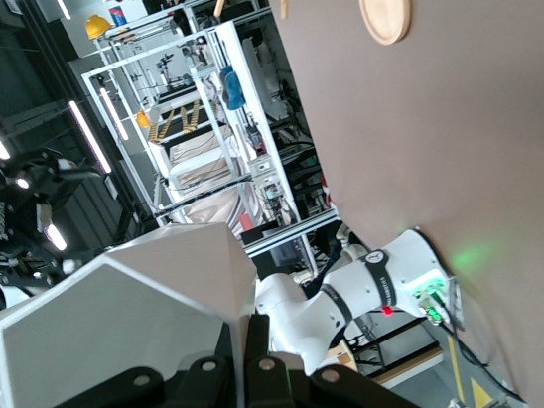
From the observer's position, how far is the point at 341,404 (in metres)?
0.100

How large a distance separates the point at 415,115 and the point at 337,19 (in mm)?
310

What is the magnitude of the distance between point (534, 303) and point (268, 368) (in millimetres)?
629

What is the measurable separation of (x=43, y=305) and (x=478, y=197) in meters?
0.628

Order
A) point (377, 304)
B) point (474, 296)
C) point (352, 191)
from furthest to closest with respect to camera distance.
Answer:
point (352, 191) → point (377, 304) → point (474, 296)

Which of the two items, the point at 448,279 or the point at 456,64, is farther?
the point at 448,279

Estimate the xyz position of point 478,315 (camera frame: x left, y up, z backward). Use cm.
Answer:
(-41.8, -22.4, -77.6)

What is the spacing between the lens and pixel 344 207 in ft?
4.757

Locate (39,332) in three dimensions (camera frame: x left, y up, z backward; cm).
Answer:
(8.7, -4.8, -14.4)

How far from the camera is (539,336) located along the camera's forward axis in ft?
2.007

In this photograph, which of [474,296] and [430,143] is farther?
[474,296]

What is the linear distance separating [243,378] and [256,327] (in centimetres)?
2.3

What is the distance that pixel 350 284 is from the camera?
2.714 feet

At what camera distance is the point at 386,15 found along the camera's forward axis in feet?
2.059

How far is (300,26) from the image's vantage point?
1.084 metres

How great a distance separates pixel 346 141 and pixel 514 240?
613 millimetres

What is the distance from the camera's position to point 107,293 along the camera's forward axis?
16.2cm

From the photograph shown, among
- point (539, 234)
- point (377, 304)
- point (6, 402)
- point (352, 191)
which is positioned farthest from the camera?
point (352, 191)

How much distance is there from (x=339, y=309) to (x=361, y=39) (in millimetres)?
556

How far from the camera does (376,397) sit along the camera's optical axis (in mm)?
101

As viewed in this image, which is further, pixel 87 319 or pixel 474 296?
pixel 474 296

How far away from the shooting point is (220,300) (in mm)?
137

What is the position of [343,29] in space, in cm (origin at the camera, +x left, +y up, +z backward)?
(-15.7, 38.3, -82.7)
